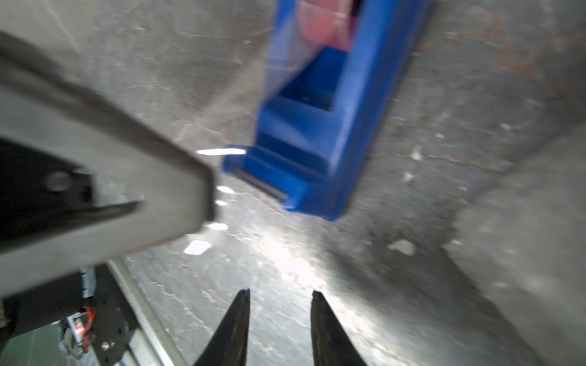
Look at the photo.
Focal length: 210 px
* **the surface at x=205, y=287 distance to camera:** 183 millimeters
* **depth offset the surface at x=245, y=251 relative to the surface at x=441, y=58:** 49 millimeters
* **distance the surface at x=245, y=251 to the surface at x=256, y=206:** 35 millimeters
* **the surface at x=256, y=206 z distance from camera:** 164 millimeters
* **the surface at x=480, y=53 depth value:** 110 millimeters
* **viewer distance to the surface at x=341, y=300:** 133 millimeters
* **distance between the surface at x=480, y=53 and the surface at x=509, y=77:** 19 millimeters
